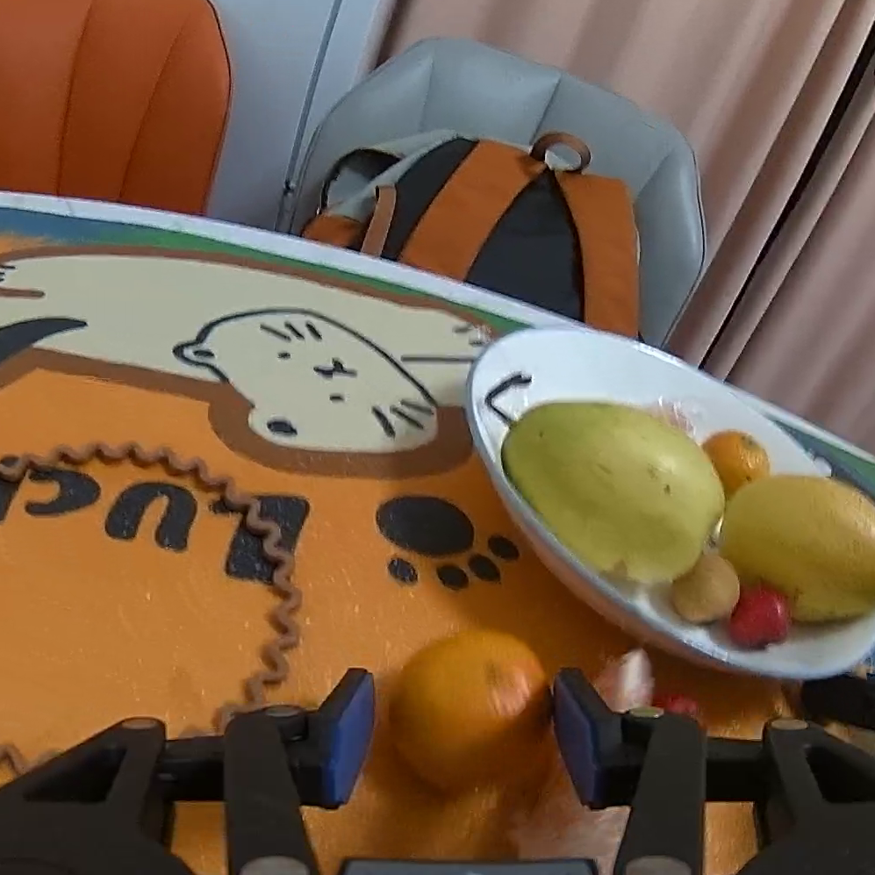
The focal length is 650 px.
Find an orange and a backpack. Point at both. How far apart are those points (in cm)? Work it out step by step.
Orange: at (470, 705), depth: about 14.0 cm
Backpack: at (524, 225), depth: about 61.6 cm
Offset in the image plane: about 35.1 cm
Depth offset = 61.6 - 14.0 = 47.6 cm
Distance = sqrt(offset in the image plane^2 + depth offset^2) = sqrt(35.1^2 + 47.6^2) = 59.1 cm
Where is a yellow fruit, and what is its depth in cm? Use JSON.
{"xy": [812, 539], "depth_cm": 22.6}
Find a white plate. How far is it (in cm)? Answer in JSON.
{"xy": [646, 380], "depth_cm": 32.9}
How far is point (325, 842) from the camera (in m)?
0.145
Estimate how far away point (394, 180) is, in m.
0.607
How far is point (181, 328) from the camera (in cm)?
27.8
